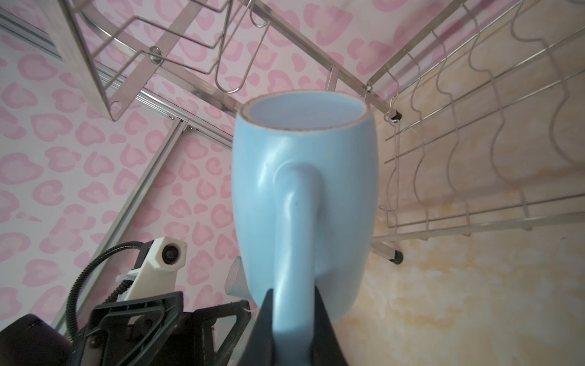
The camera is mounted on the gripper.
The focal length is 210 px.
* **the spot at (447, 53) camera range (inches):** 13
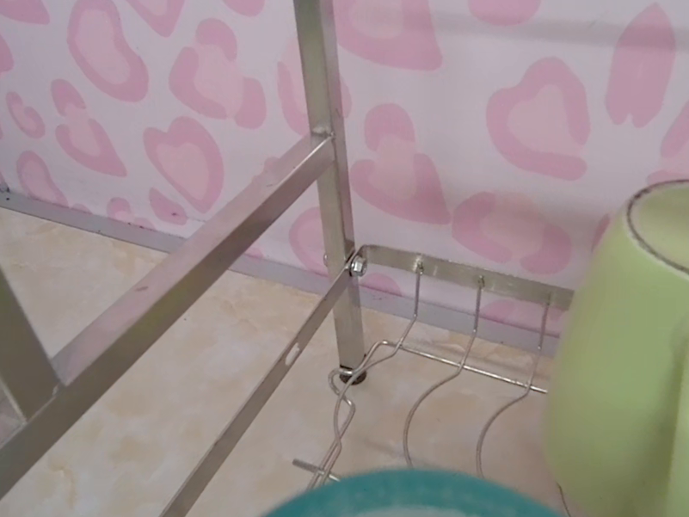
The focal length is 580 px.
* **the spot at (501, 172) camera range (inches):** 13
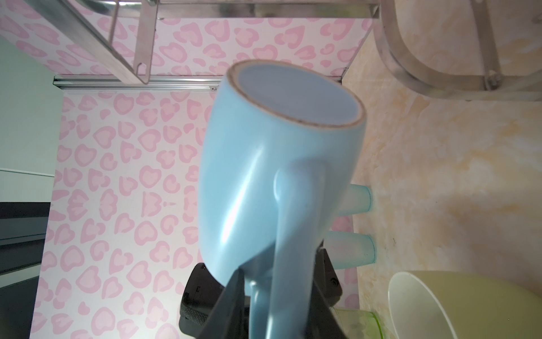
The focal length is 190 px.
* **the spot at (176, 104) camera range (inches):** 26
